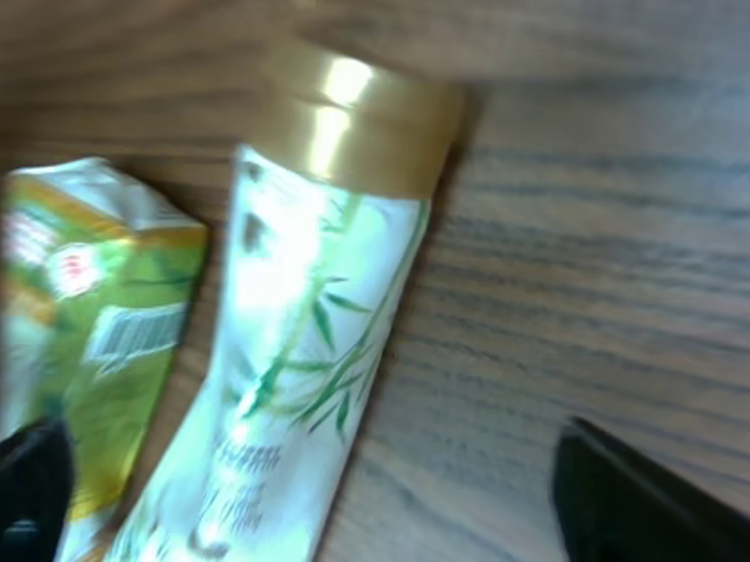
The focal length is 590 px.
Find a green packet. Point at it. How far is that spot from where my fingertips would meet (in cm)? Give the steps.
Where the fingertips would meet: at (308, 449), depth ≈ 9.5 cm
Green packet: at (104, 245), depth ≈ 16.2 cm
Forward = object depth − fingertip depth = 16.2 − 9.5 = 6.7 cm
Right of the fingertips ≈ -5.7 cm
Down from the fingertips ≈ -3.1 cm
Distance = √(forward² + right² + down²) = √(6.7² + (-5.7)² + (-3.1)²) = 9.3 cm
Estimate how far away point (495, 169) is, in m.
0.16
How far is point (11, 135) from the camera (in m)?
0.23
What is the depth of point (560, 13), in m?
0.15
